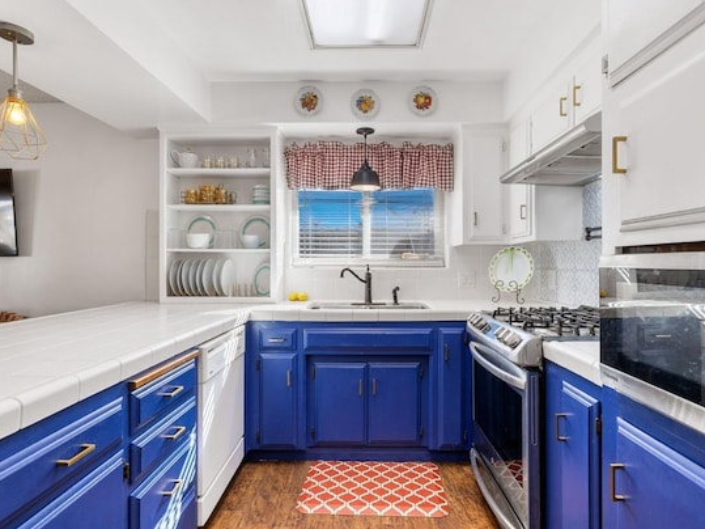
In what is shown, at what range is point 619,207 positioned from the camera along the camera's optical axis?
3.46 ft

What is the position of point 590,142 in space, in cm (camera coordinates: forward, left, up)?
(170, -94, 48)

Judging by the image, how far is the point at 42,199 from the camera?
10.8 feet

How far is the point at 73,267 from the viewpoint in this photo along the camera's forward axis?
10.8ft

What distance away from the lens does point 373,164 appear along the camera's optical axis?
10.9ft

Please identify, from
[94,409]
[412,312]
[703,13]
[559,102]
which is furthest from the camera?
[412,312]

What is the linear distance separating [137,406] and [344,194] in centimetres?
235

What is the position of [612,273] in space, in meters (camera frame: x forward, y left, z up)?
(1.03, -0.63, -0.02)

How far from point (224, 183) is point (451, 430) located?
7.61 feet

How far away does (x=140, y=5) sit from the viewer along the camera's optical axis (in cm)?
212

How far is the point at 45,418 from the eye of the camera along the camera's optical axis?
3.31 feet

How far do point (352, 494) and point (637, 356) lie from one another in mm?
1761

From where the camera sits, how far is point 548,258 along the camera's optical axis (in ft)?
9.86

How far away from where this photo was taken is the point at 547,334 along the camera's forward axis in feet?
5.47

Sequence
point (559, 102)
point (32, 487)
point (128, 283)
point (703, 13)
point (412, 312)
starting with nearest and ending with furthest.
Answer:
1. point (703, 13)
2. point (32, 487)
3. point (559, 102)
4. point (412, 312)
5. point (128, 283)

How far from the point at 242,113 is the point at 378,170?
103cm

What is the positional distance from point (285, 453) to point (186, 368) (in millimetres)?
1174

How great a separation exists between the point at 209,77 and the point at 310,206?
111cm

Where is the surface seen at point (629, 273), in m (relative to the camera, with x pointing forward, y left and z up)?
(0.97, -0.63, -0.02)

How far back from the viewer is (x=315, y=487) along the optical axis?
2352 millimetres

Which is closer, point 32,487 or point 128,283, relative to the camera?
point 32,487

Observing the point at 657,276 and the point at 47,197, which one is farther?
the point at 47,197

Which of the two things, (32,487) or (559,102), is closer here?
(32,487)
